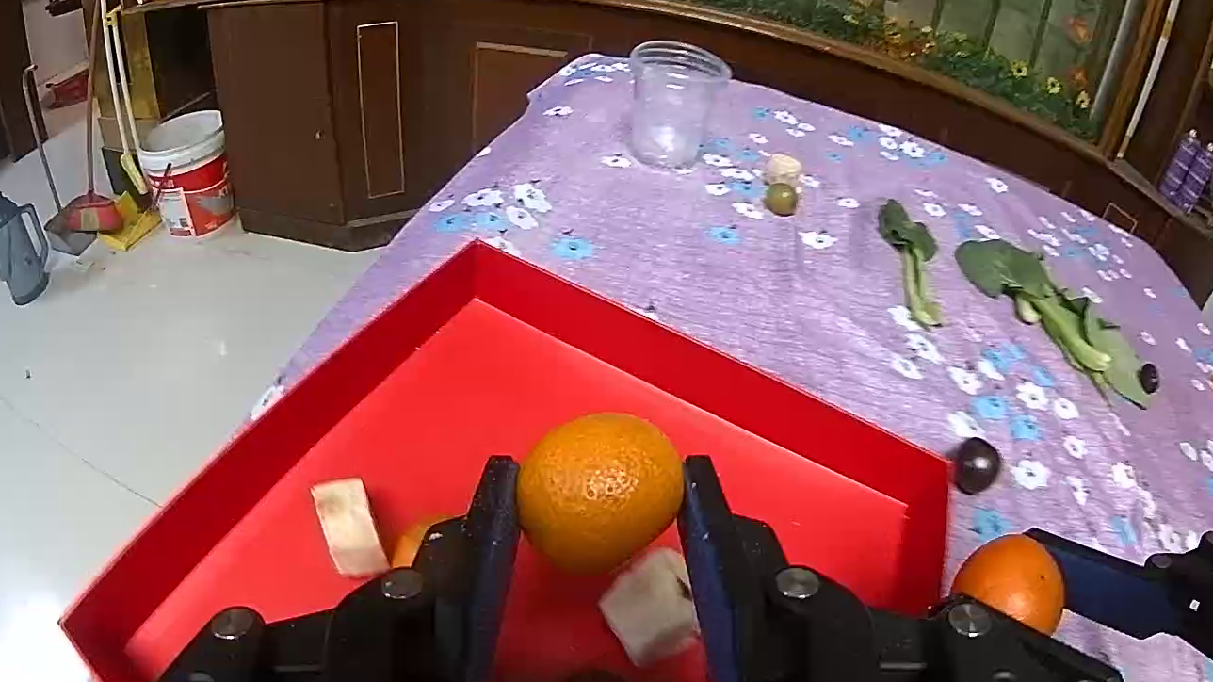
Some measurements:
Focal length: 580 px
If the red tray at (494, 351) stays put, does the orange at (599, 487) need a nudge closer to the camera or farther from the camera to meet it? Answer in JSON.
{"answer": "farther"}
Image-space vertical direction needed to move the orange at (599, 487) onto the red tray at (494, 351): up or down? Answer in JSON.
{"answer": "up"}
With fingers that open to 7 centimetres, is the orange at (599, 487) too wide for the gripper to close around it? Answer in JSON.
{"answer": false}
